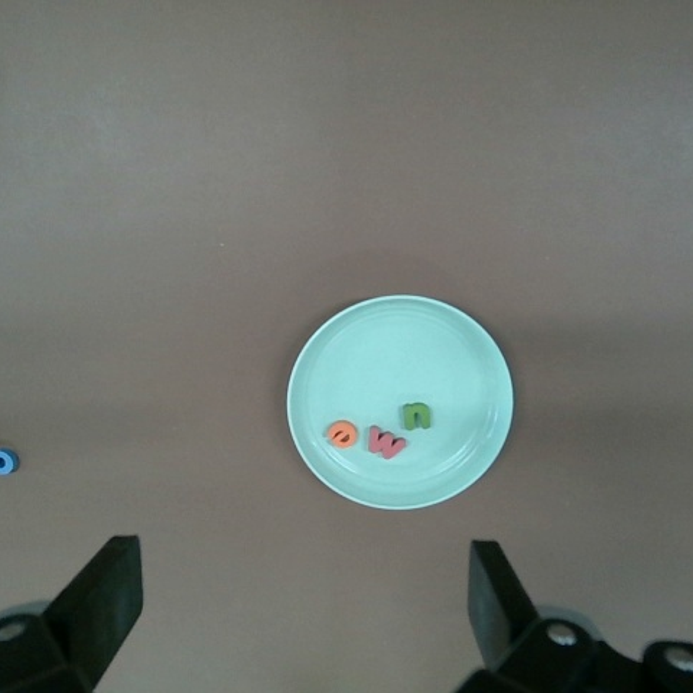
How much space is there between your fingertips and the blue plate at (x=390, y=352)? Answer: 343 mm
